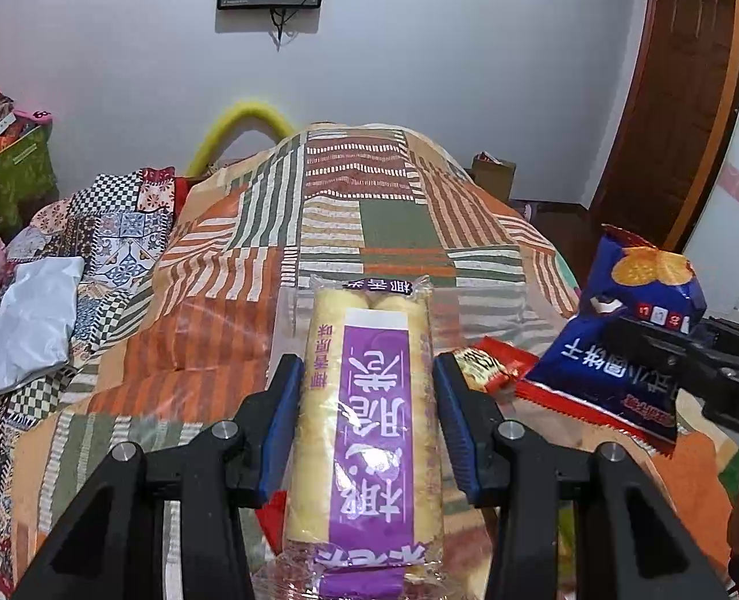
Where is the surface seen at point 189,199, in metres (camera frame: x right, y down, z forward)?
(-0.412, -0.223, 0.708)

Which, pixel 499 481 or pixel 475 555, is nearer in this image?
pixel 499 481

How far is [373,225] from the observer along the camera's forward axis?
1.618 ft

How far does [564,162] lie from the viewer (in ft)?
6.09

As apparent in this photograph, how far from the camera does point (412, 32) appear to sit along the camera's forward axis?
3.860 ft

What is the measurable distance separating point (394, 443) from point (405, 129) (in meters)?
0.76

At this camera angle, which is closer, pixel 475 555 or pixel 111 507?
pixel 111 507

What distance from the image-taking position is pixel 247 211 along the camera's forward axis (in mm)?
511

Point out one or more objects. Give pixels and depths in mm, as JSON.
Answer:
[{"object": "purple-label roll pack", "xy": [366, 431], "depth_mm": 97}, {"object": "quilt", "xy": [231, 271], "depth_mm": 403}]

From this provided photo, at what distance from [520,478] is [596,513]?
22 mm

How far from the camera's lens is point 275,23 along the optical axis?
1.03 m

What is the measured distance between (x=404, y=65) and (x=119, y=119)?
1274 millimetres

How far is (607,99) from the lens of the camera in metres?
1.58

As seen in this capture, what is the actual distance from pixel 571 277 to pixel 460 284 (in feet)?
0.93

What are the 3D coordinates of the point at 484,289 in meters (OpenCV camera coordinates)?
(0.151, -0.013, 0.448)

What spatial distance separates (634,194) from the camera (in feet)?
5.34

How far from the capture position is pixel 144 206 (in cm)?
75.0
